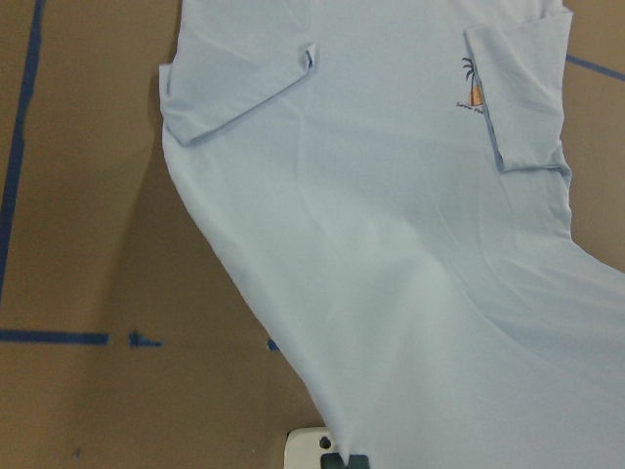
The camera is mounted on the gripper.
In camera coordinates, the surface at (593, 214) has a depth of 611 mm.
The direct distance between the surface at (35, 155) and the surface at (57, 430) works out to 237 mm.
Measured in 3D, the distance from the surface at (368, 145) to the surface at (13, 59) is 342 mm.
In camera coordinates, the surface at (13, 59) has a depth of 402 mm.
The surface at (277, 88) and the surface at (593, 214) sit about 457 mm from each other.
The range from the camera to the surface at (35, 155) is 398 mm.
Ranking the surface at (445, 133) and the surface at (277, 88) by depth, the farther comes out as the surface at (445, 133).
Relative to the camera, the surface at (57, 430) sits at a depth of 381 mm.
